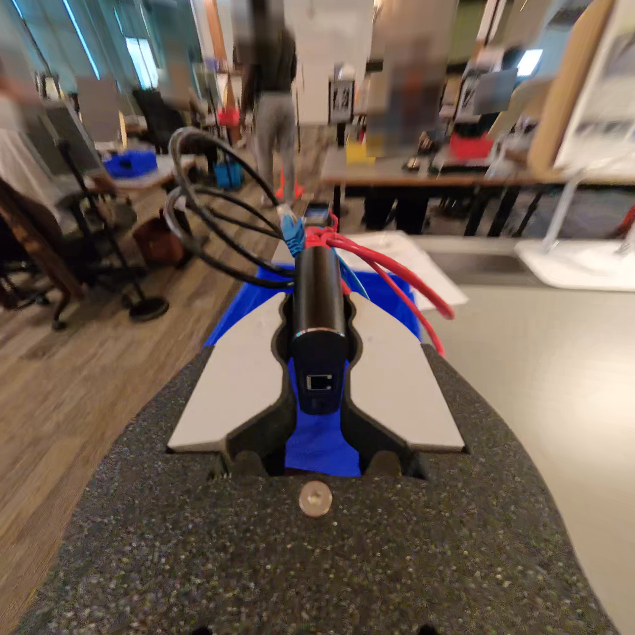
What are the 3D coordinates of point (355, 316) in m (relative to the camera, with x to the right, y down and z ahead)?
(0.015, 0.000, 0.107)

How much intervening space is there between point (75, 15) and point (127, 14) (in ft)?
2.502

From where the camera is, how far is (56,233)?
140.5cm

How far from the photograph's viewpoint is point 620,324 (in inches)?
16.30

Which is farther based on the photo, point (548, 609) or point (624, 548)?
point (624, 548)

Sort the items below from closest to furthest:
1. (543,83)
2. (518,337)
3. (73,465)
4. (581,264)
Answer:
(518,337) < (581,264) < (73,465) < (543,83)

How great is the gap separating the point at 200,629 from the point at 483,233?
284.8cm

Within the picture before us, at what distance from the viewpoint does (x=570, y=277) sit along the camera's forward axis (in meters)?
0.501

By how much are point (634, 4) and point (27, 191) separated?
202.9 centimetres

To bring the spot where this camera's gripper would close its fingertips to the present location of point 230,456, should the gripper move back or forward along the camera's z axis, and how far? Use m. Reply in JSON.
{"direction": "back", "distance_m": 0.081}

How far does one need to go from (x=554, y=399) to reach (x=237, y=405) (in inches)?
16.15

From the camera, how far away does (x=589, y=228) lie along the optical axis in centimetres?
253.6

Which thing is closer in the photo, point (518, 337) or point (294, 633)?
point (294, 633)

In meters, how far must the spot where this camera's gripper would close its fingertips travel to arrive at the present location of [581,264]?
0.650

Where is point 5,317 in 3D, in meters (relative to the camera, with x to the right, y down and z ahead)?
(-2.152, -0.001, 1.837)

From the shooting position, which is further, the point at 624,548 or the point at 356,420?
the point at 624,548

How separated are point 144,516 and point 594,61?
703 mm

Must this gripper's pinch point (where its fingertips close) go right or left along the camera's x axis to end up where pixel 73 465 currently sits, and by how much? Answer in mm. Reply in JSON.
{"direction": "left", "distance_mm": 1028}

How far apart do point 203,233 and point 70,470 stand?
2256 mm

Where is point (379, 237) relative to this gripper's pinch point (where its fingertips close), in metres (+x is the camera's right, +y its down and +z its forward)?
(0.149, -0.183, 0.500)

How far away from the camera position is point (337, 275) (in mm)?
125

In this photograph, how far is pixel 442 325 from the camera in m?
0.425

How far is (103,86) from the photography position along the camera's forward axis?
1910 mm

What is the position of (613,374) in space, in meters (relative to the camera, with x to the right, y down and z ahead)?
(0.389, 0.075, 0.350)

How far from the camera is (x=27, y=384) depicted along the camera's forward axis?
1421mm

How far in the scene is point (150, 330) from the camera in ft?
5.624

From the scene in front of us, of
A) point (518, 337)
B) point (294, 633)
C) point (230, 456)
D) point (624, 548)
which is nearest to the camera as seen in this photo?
point (294, 633)
